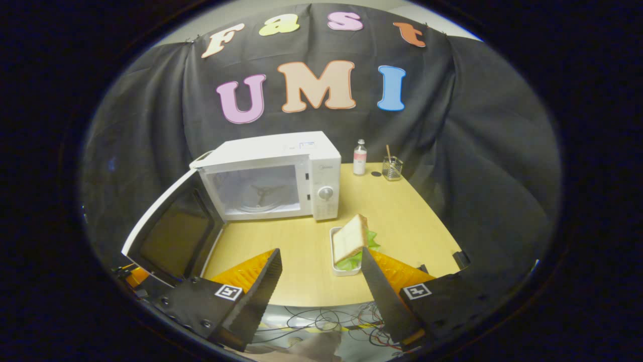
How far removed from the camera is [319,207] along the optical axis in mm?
482

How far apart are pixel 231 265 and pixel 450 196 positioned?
117.6 centimetres

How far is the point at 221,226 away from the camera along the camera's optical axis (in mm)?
470

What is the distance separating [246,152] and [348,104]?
0.546 meters

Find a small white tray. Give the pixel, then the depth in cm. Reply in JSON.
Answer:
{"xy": [342, 269], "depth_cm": 35.1}

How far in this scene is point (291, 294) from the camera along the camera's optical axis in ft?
0.970

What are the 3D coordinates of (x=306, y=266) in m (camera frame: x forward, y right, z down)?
(0.375, -0.041, 0.244)

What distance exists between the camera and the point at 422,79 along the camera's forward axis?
21.95 inches

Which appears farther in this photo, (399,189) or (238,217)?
(399,189)

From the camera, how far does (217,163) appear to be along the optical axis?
37.8cm

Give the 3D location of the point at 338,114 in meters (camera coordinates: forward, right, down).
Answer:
(0.722, 0.084, -0.389)

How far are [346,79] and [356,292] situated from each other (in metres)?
0.914

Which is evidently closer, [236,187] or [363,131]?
[236,187]

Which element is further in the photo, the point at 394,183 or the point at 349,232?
the point at 394,183

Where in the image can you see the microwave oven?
(271, 175)

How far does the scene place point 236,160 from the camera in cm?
38.9

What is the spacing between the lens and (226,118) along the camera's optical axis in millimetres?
681

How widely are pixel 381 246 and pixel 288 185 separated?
41.5cm

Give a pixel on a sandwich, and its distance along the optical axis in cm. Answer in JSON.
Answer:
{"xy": [351, 239], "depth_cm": 35.4}

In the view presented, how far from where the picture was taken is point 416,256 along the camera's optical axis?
1.205 feet
